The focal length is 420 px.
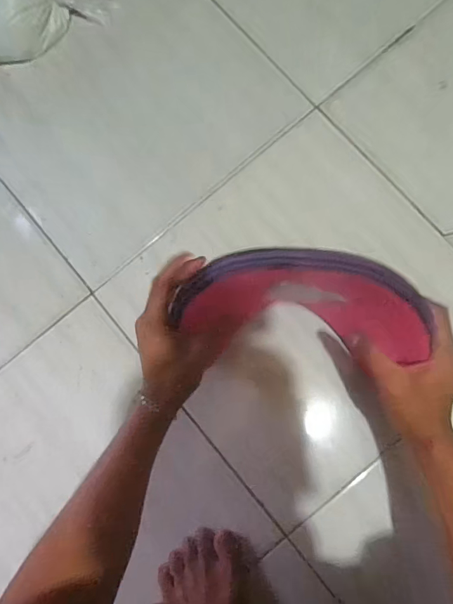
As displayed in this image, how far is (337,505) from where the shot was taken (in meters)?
0.51

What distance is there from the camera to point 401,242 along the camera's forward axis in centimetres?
56.0

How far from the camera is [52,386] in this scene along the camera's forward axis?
0.56 meters

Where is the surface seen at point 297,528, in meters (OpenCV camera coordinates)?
(0.088, 0.277, 0.501)

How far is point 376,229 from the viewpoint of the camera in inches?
22.33

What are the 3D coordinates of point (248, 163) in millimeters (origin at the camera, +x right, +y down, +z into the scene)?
(30, -185, 583)

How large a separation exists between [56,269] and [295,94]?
403 millimetres

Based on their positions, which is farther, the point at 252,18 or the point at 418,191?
the point at 252,18

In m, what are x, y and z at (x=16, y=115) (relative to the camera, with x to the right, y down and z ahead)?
(-0.301, -0.267, 0.635)

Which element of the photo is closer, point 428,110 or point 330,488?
point 330,488

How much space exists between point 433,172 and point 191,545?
1.848ft

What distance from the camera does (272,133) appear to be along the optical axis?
0.58m

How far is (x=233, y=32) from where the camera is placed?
62.2 centimetres

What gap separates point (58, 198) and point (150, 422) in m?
0.37

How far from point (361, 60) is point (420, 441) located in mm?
510

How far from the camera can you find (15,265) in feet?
1.94

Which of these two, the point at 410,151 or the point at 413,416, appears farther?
the point at 410,151

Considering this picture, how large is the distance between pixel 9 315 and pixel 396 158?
22.32 inches

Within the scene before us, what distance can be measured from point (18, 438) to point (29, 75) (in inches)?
20.47

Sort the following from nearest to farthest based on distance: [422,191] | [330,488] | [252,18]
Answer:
[330,488], [422,191], [252,18]

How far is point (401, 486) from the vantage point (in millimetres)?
495

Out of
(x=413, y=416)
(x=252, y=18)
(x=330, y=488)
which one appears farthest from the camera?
(x=252, y=18)

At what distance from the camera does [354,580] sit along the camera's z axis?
47.8 cm
